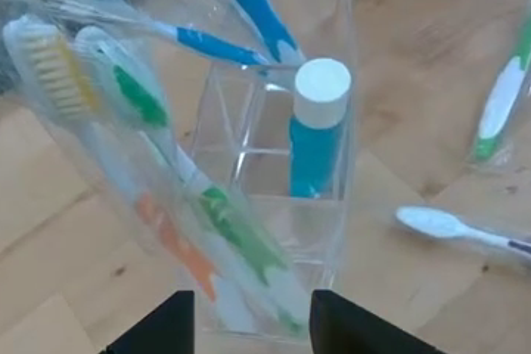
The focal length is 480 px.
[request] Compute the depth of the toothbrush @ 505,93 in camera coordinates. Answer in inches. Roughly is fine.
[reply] 11 in
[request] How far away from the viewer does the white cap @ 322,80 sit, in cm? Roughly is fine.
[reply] 19 cm
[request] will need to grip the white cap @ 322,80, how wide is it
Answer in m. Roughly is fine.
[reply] 0.02 m
